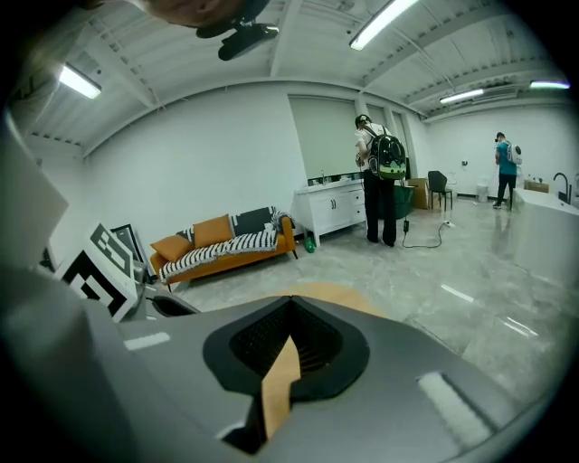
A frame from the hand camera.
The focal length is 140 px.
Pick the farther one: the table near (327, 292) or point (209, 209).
Point (209, 209)

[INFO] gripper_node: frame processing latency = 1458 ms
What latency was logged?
The logged frame processing latency was 1458 ms.

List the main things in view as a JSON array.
["sofa", "cushions", "striped blanket", "white cabinet", "people", "backpack", "black chair", "cardboard box", "faucet", "ceiling lights", "black and white marker"]

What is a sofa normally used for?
A sofa is normally used for sitting or lounging on.

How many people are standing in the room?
Two people are standing in the room.

